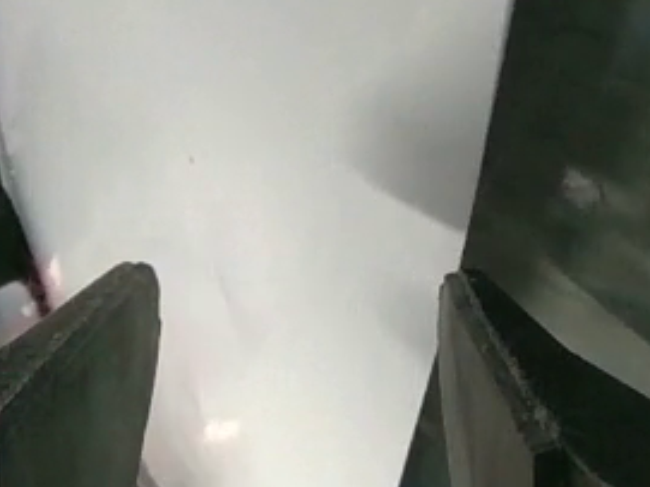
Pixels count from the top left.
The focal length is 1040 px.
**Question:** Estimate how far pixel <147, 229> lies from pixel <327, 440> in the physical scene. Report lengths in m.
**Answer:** roughly 0.080m

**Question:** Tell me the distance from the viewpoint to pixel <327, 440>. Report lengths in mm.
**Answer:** roughly 246mm

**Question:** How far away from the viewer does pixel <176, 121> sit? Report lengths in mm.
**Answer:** roughly 236mm

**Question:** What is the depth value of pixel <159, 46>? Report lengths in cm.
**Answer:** roughly 22.3cm

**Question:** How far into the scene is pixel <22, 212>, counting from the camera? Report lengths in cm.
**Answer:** roughly 47.9cm

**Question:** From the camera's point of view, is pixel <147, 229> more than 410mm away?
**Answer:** no

